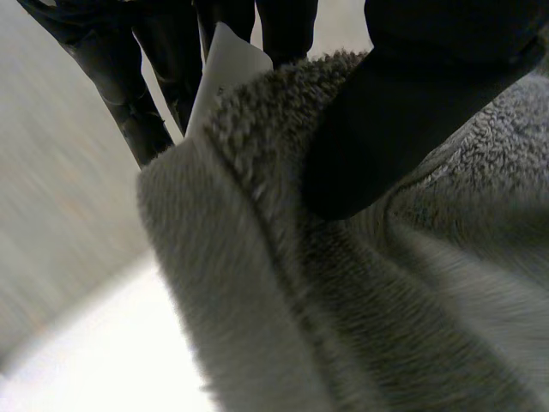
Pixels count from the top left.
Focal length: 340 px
The z-distance from the camera to the point at (73, 149) is 21.8 inches.
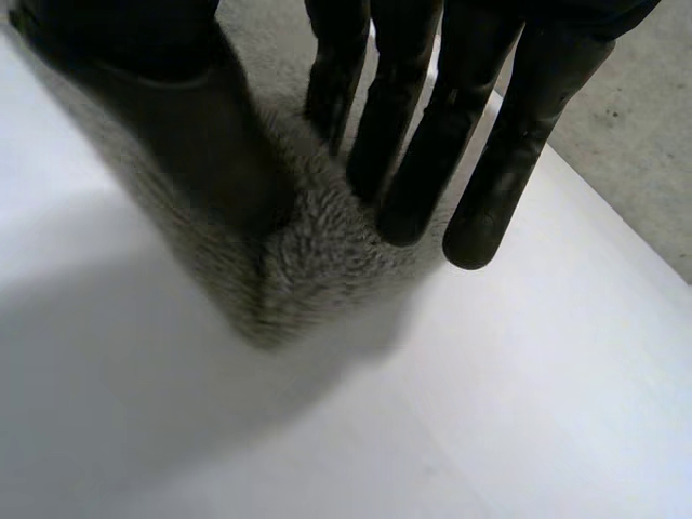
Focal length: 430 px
The z-distance from the camera to the point at (664, 60) is 19.4 inches.
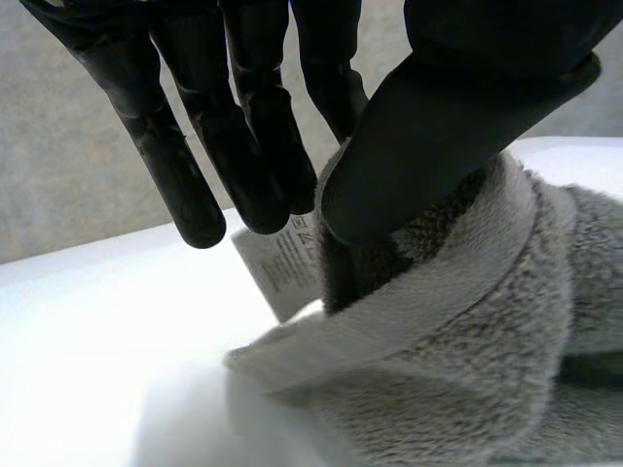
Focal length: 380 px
The z-distance from the camera to the point at (43, 100) is 23.6 inches.
